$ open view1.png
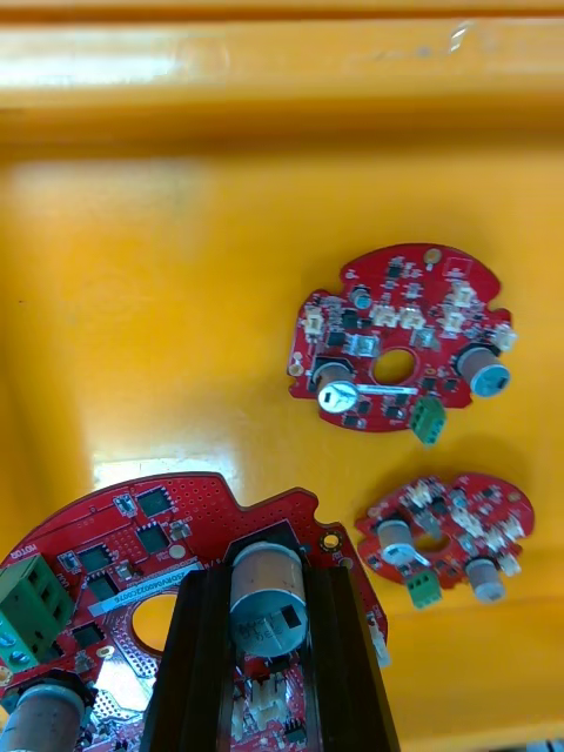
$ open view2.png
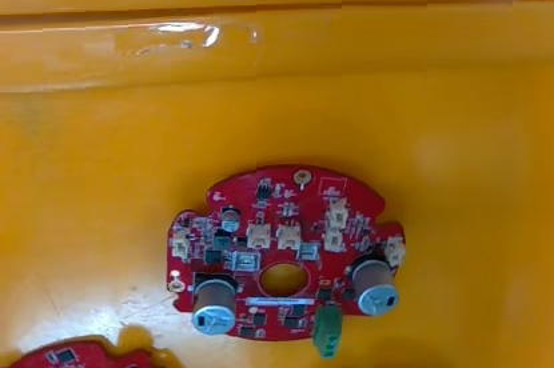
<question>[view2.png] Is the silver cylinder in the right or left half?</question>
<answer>right</answer>
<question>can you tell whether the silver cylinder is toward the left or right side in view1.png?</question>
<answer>right</answer>
